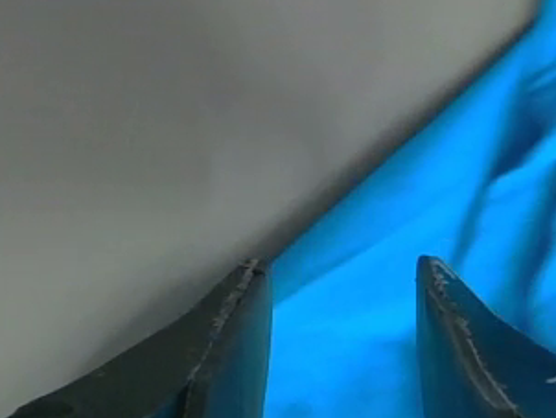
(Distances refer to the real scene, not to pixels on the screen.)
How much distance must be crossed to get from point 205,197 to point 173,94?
2.6cm

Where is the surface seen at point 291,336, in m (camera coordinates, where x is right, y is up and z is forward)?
(0.004, -0.033, 0.188)

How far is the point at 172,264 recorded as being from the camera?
0.569 feet

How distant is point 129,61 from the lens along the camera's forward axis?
5.86 inches

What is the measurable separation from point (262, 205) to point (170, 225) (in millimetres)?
22

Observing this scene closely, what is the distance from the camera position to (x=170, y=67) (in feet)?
0.496

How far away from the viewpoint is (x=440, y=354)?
0.106 metres

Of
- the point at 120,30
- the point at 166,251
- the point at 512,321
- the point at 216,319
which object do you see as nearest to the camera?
the point at 216,319

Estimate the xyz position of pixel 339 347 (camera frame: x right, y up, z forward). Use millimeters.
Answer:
(17, -37, 193)

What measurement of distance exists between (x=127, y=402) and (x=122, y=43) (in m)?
0.089

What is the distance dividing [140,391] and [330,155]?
0.096 metres

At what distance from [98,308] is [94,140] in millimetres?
43

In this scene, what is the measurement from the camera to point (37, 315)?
0.173 m

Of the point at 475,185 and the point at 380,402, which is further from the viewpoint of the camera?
the point at 380,402

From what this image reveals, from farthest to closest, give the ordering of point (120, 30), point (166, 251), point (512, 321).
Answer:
point (512, 321)
point (166, 251)
point (120, 30)

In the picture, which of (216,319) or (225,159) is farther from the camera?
(225,159)

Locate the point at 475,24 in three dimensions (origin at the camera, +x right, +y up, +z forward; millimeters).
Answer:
(45, 42, 159)

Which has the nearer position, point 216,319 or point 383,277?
point 216,319

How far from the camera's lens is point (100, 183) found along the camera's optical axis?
160mm

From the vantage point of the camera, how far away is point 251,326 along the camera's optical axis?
0.387 feet

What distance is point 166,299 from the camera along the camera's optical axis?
7.00 inches

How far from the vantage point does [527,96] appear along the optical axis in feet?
0.553

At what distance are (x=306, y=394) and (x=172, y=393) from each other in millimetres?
123
